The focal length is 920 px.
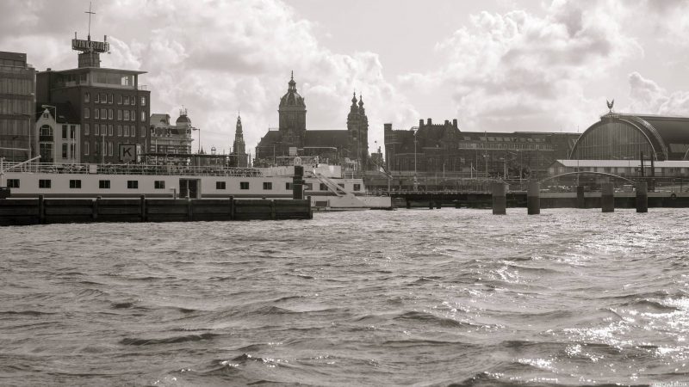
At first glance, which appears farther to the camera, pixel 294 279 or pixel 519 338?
pixel 294 279

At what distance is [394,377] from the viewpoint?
14.6m

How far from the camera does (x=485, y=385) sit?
13953 millimetres

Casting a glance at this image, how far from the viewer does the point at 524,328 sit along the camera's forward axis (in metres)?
18.4

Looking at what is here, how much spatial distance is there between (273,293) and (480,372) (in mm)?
10472

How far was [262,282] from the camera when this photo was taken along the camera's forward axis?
27078 millimetres

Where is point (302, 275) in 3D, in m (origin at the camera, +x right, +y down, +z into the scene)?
(-1.31, 2.57, 28.78)

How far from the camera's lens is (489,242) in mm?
44469

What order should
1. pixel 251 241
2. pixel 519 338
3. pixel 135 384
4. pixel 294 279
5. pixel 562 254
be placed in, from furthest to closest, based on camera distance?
pixel 251 241 → pixel 562 254 → pixel 294 279 → pixel 519 338 → pixel 135 384

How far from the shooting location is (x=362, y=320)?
19.7 m

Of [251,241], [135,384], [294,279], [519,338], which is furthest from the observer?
[251,241]

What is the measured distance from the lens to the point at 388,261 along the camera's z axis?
33.7m

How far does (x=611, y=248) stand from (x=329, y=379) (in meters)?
27.8

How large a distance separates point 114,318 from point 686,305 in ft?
42.6

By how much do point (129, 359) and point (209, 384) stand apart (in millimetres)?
2388

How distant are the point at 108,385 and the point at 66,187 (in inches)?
2600

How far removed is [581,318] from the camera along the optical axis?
1953 cm

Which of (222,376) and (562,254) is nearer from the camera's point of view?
(222,376)

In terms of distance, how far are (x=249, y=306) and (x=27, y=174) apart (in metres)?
58.8

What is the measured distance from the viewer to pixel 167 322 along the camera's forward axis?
19719 mm

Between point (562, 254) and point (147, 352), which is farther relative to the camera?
point (562, 254)

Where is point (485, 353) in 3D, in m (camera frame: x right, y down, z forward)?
(2.47, 2.82, 16.14)

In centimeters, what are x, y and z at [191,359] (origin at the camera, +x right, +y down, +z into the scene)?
(-264, 286, 1588)
